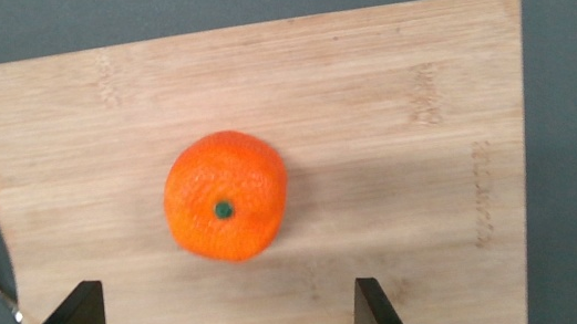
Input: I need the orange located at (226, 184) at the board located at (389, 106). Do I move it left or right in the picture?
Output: Right.
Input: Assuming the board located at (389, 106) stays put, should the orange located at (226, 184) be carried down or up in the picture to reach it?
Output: Up.
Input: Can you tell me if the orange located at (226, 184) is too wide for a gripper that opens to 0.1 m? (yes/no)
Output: No.
